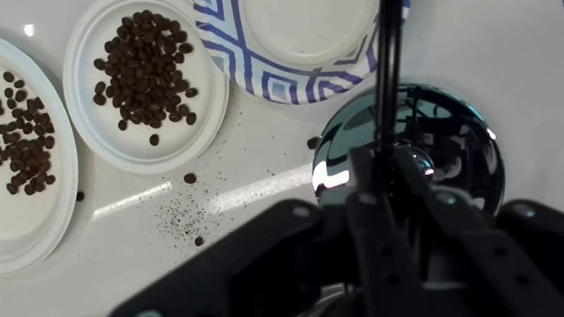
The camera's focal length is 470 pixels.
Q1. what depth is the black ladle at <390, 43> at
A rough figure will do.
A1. approx. 14 cm

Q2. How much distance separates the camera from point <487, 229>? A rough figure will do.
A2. approx. 11 cm

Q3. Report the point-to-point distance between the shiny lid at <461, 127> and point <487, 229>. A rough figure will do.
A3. approx. 21 cm

